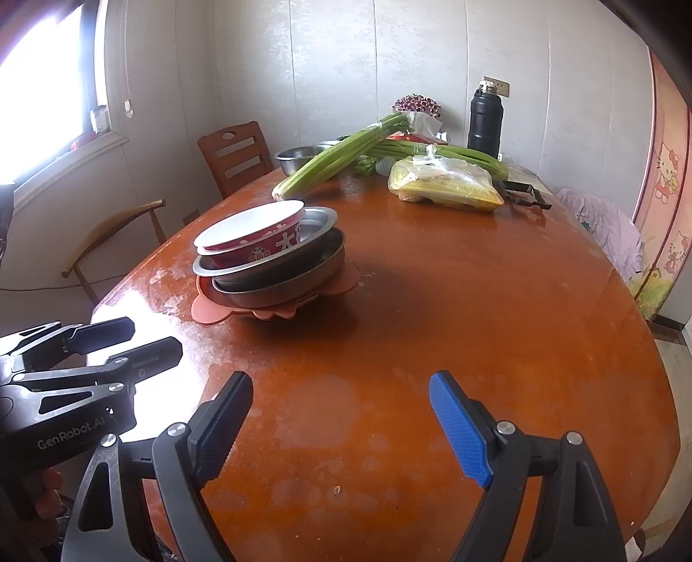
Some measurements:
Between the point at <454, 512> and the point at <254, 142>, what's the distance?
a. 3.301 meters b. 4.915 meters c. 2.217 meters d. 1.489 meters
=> d
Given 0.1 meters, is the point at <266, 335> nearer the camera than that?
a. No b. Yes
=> a
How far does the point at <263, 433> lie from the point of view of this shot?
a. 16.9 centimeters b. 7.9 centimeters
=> a
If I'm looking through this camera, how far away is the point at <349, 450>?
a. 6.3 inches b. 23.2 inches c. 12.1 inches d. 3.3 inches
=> a
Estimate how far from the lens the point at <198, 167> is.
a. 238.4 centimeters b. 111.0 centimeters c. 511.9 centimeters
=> b
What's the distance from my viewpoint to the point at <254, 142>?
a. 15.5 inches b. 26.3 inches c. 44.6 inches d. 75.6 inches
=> c
